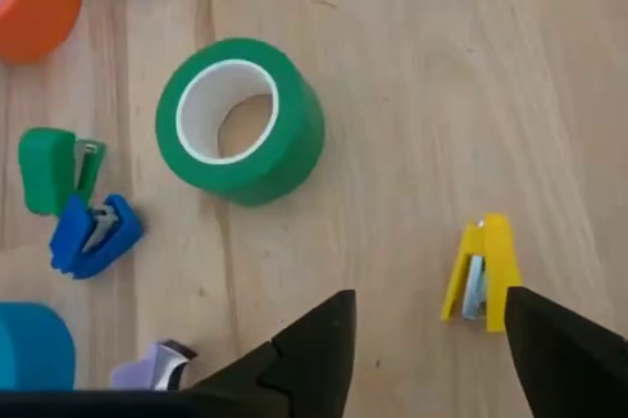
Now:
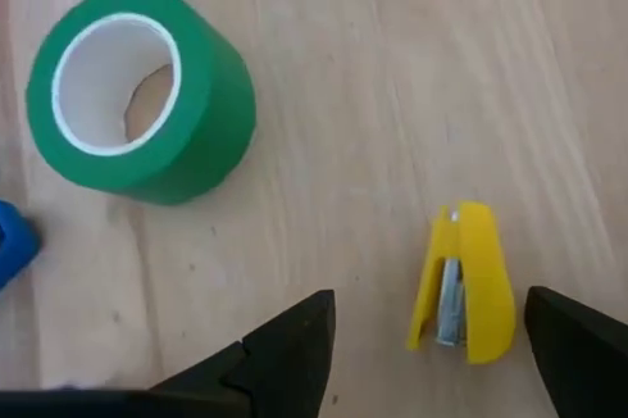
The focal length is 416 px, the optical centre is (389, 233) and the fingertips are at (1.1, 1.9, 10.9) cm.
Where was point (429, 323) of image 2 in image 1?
[458, 303]
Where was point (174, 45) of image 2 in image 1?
[274, 86]
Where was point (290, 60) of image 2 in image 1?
[352, 98]
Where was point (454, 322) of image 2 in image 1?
[477, 302]
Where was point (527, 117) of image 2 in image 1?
[537, 153]
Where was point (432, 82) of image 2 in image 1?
[465, 123]
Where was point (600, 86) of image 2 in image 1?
[593, 133]
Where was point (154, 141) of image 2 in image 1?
[252, 157]
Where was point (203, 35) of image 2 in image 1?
[296, 80]
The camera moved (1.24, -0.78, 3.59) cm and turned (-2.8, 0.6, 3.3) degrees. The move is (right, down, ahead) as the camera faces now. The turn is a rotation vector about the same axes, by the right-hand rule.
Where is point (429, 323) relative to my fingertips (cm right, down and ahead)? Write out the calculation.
Match in image 1: (458, 303)
Lens distortion: small
Without the rotation = (458, 303) rotated by (2.8, -0.6, -3.3) degrees = (456, 278)
Parallax in y = 278 − 323 = -45 px
Pixels from centre = 278 − 233 = 45 px
Depth = (focal length × move down − pixels from centre × move ahead) / parallax = (416 × (-0.78) − 45 × 3.59) / (-45) = (-324.48 − 161.55) / (-45) = -486.03 / (-45) = 10.8 cm
Right of the camera = (x − centre x) × depth / focal length = (429 − 389) × 10.8 / 416 = 1.0 cm
Down from the camera = (y − centre y) × depth / focal length = (323 − 233) × 10.8 / 416 = 2.3 cm
Offset = (right, down, depth) − fingertips = (1.0, 2.3, 10.8) − (1.1, 1.9, 10.9) = (-0.1, 0.4, -0.1) cm
Between the fingers? yes
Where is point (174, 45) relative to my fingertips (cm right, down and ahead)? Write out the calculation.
Match in image 1: (274, 86)
Lens distortion: small
Without the rotation = (274, 86) rotated by (2.8, -0.6, -3.3) degrees = (258, 69)
Parallax in x = 258 − 174 = 84 px
Pixels from centre = 258 − 389 = -131 px
Depth = (focal length × move right − pixels from centre × move ahead) / parallax = (416 × 1.24 − (-131) × 3.59) / 84 = (515.84 − (-470.29)) / 84 = 986.13 / 84 = 11.7 cm
Right of the camera = (x − centre x) × depth / focal length = (174 − 389) × 11.7 / 416 = -6.0 cm
Down from the camera = (y − centre y) × depth / focal length = (45 − 233) × 11.7 / 416 = -5.3 cm
Offset = (right, down, depth) − fingertips = (-6.0, -5.3, 11.7) − (1.1, 1.9, 10.9) = (-7.1, -7.2, 0.8) cm
Between the fingers? no
